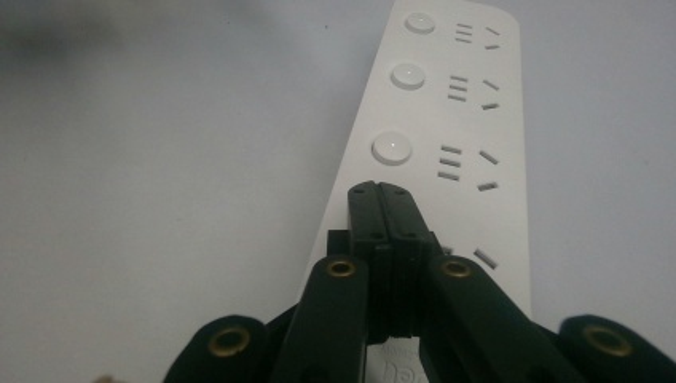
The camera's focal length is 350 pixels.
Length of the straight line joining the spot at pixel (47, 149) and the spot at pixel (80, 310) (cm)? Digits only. 8.3
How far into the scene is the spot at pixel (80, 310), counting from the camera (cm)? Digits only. 12.3
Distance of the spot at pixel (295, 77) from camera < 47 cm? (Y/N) Y
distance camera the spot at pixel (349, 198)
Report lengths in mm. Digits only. 93
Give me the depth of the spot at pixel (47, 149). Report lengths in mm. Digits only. 158
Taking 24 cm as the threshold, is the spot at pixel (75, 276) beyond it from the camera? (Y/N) N
